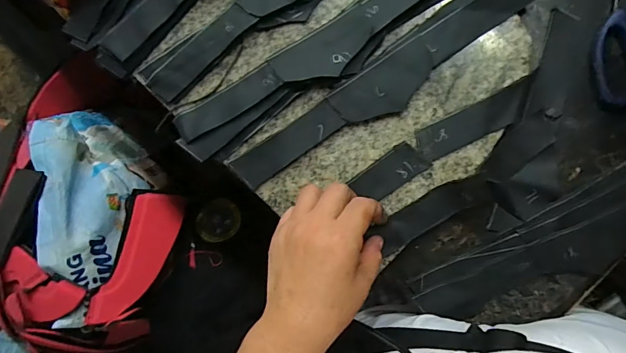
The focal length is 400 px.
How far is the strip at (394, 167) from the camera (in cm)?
34.4
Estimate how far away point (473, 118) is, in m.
0.33
